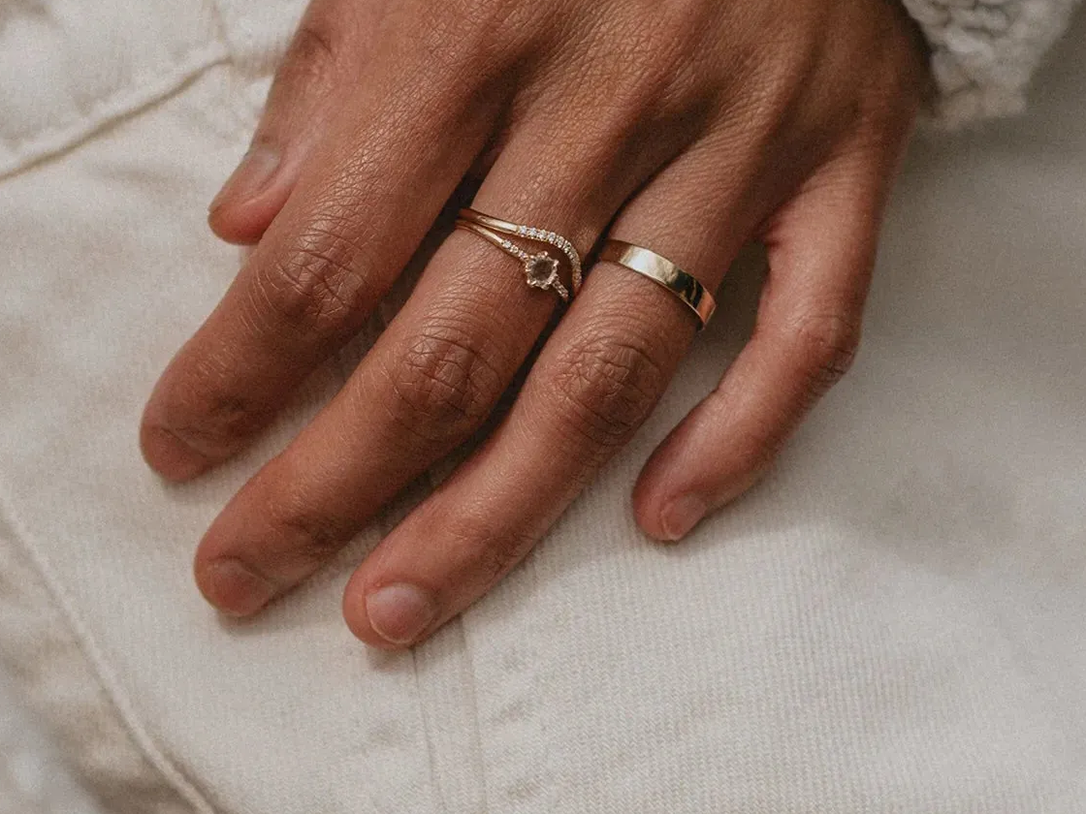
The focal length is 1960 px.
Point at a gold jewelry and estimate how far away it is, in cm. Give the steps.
Location: (531, 259)
Opposite edges: (462, 209), (581, 282)
Size in pixels = √((581 − 462)² + (282 − 209)²) = 140 px
Actual size ≈ 1.9 cm
Distance = focal length × actual size / size in pixels = 1960 × 1.9 / 140 = 26.6 cm
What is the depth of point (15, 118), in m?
0.284
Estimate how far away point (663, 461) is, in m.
0.268
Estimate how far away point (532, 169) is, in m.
0.268
